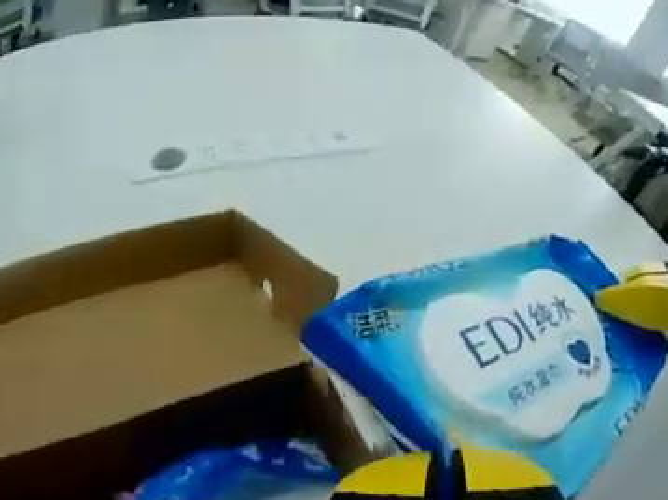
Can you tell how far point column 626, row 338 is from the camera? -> 16.3 cm.
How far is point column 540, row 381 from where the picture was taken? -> 13.6 cm.
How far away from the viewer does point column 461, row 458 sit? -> 9.7 cm.
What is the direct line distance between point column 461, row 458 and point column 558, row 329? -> 9.5 cm.
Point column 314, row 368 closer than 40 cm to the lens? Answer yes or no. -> Yes.
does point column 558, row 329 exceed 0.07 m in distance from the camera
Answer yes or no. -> Yes.
